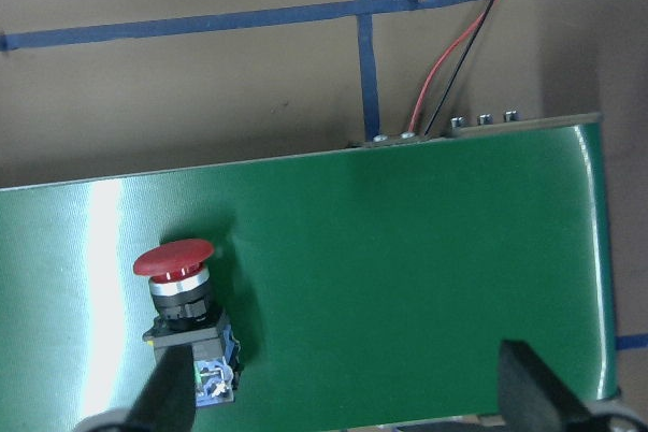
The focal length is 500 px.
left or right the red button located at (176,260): left
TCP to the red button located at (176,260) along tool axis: 8.5 centimeters
